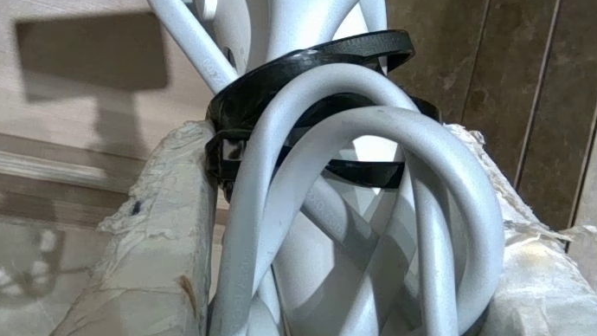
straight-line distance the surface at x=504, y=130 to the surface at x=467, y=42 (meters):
0.100
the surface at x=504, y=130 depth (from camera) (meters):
0.454
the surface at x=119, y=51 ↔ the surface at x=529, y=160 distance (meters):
0.364
